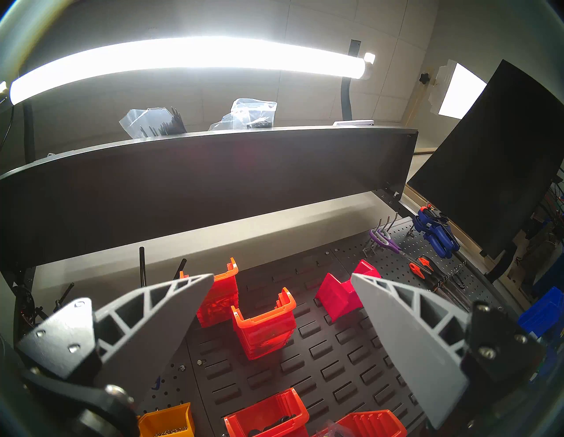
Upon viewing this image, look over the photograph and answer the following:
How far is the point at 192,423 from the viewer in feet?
0.98

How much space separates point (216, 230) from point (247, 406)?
586 millimetres

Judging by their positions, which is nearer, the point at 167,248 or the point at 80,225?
the point at 80,225

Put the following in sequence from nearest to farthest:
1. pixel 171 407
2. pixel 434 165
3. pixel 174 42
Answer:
pixel 171 407 < pixel 174 42 < pixel 434 165

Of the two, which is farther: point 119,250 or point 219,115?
point 219,115

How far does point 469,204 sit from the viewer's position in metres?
0.56

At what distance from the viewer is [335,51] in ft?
5.13

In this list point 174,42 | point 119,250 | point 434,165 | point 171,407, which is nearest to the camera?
point 171,407

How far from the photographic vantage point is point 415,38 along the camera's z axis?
172.8 centimetres

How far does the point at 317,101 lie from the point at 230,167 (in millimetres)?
1641

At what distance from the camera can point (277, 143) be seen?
0.56 meters

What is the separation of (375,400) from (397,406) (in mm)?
55

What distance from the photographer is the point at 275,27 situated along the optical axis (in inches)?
50.48

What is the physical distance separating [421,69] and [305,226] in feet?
8.16

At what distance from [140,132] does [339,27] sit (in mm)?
1831

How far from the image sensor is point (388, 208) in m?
1.07

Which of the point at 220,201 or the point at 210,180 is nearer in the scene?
the point at 210,180

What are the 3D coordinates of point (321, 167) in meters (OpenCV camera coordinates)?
(0.130, -0.168, 0.689)

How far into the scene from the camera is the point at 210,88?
1.42 m

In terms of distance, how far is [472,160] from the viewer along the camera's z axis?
22.11 inches

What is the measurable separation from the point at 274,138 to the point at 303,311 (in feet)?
1.45

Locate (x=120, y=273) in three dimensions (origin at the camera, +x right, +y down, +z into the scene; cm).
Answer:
(-51.8, 17.3, 62.8)

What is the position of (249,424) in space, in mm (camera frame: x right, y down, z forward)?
(-58, 376, 330)
